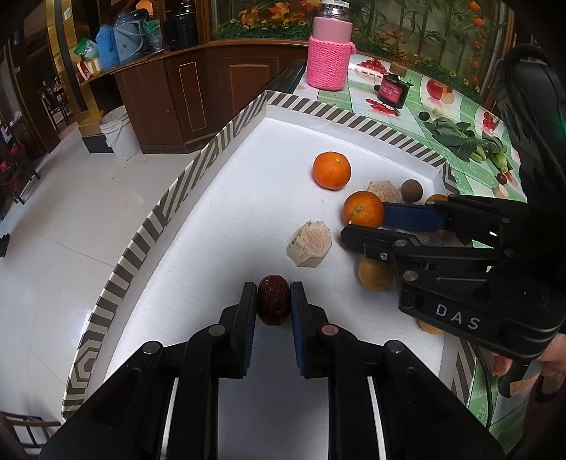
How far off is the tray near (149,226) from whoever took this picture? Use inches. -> It's roughly 4.2in from the lens.
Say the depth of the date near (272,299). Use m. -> Around 0.110m.
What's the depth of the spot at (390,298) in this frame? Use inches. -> The spot at (390,298) sits about 5.1in away.
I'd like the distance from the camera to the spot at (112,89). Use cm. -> It's roughly 108.2cm from the lens.
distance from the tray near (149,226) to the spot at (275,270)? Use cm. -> Estimated: 8.1cm.
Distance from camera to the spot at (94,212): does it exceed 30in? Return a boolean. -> True
